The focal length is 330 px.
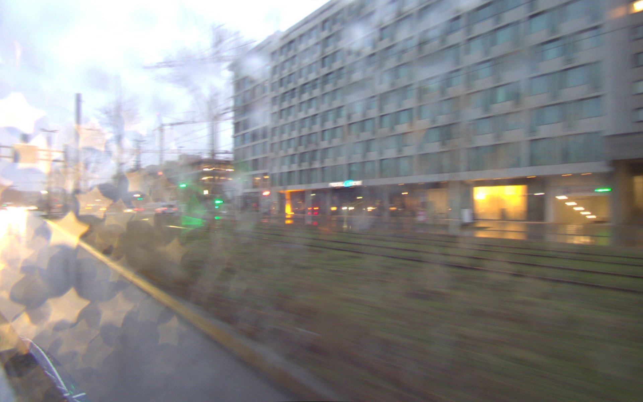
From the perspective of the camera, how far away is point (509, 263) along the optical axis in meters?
7.32

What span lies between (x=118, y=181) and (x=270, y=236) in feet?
24.4

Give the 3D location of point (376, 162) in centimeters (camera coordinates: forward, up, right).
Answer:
(4395, 478, 791)

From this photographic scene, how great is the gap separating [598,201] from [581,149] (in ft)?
61.4

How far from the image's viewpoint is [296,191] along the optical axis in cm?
6015

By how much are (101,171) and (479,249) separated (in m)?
24.4

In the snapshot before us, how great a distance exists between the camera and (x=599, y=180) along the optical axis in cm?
2854

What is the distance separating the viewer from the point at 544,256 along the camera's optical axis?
840 cm

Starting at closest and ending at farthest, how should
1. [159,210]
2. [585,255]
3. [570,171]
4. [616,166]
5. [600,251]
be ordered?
1. [585,255]
2. [600,251]
3. [616,166]
4. [570,171]
5. [159,210]

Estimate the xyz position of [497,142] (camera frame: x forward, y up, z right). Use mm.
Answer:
(32798, 5473, 17799)

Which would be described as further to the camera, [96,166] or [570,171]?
[570,171]

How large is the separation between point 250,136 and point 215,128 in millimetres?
67675

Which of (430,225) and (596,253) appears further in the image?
(430,225)

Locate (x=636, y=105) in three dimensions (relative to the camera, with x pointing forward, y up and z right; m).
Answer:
(33.88, 9.32, 32.40)

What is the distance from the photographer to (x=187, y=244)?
11480 millimetres

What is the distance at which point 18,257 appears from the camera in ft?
32.1

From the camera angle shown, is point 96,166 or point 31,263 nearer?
point 31,263

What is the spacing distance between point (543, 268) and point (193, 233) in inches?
518

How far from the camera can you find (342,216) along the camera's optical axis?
2031 inches

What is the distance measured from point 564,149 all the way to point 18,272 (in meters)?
35.8

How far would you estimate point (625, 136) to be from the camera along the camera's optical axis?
77.3 feet

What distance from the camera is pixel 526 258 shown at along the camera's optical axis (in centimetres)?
787

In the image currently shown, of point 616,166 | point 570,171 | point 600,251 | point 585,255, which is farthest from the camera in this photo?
point 570,171
